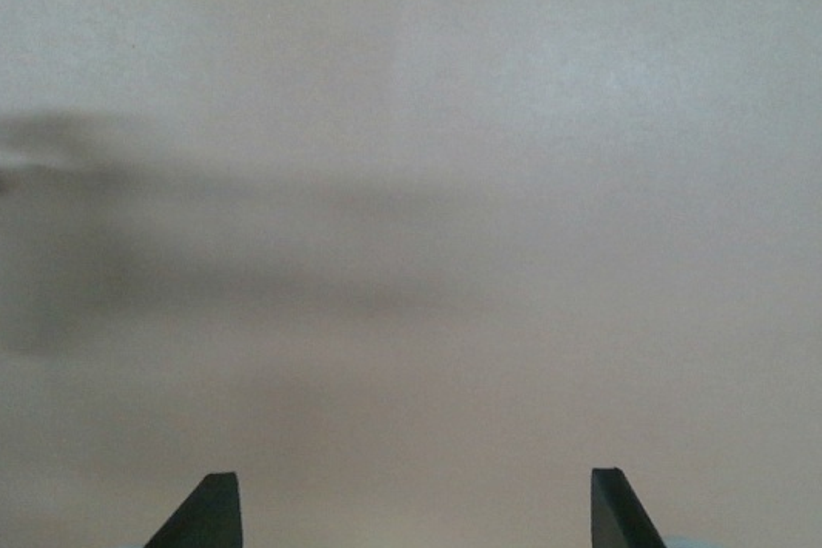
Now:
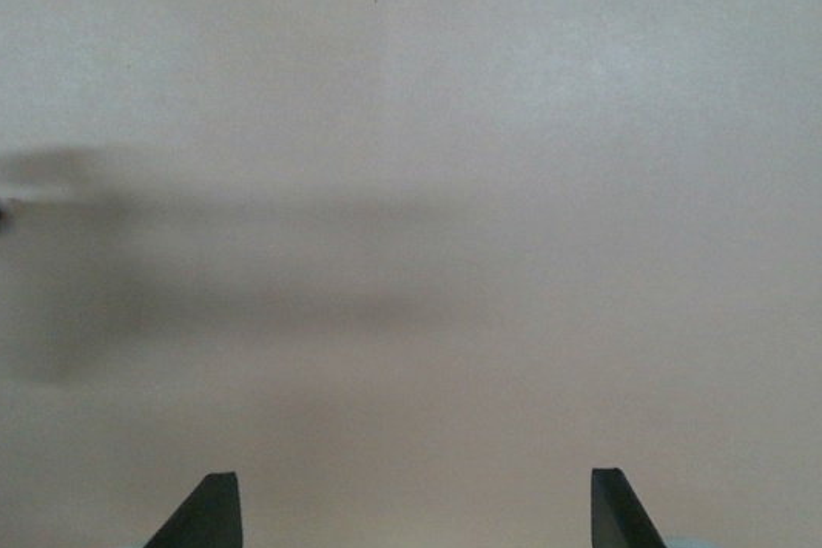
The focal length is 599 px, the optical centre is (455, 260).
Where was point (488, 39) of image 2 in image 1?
[503, 44]
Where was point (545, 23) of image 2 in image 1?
[562, 33]
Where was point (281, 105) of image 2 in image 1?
[287, 97]
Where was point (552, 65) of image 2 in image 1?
[567, 76]
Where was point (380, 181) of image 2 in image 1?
[382, 181]
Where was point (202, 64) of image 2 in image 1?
[209, 48]
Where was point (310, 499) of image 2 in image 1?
[289, 498]
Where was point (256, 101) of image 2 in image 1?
[262, 90]
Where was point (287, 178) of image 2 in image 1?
[288, 171]
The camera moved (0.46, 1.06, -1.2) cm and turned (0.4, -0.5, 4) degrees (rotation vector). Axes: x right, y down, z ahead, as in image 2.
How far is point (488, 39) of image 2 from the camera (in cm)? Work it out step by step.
Match in image 1: (503, 44)
Lens distortion: small
Without the rotation = (503, 44) rotated by (-0.4, 0.5, -4) degrees = (493, 46)
Shift in y = 46 - 39 = 7 px, too small to triangulate
Estimated depth ≈ 55.5 cm
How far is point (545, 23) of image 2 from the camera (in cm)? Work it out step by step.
Match in image 1: (562, 33)
Lens distortion: small
Without the rotation = (562, 33) rotated by (-0.4, 0.5, -4) degrees = (551, 30)
Shift in y = 30 - 23 = 7 px, too small to triangulate
Estimated depth ≈ 54.9 cm
